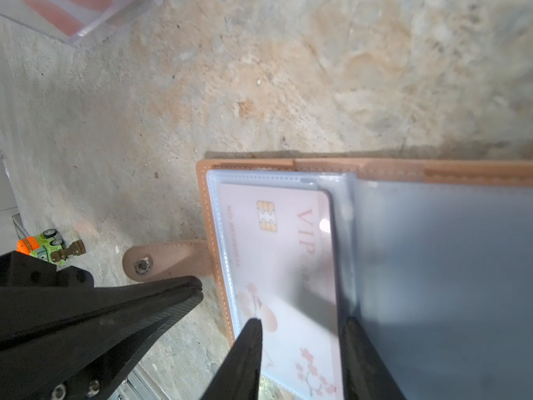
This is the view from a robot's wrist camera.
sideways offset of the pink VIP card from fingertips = Left: 0.4 in.
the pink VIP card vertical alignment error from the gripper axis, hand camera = Up: 0.7 in.
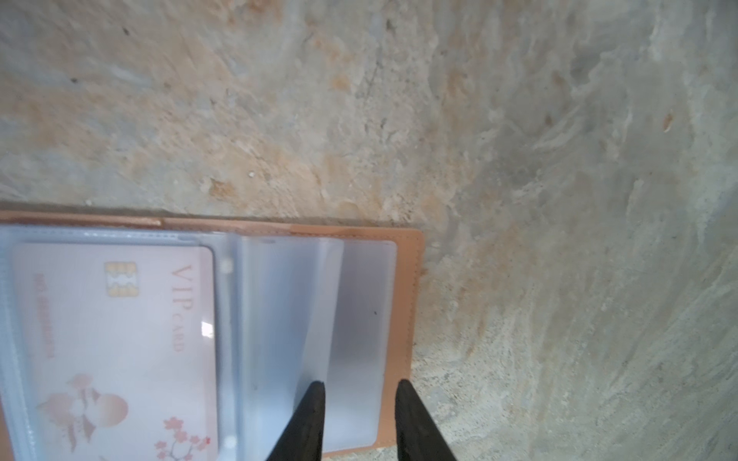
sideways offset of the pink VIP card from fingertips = Left: 3.4 in.
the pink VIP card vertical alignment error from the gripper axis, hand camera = Up: 1.1 in.
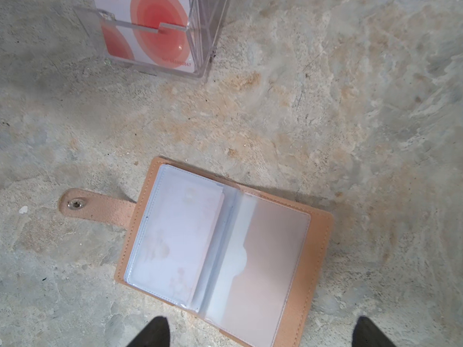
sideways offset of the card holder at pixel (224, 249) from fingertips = Left: 1.1 in.
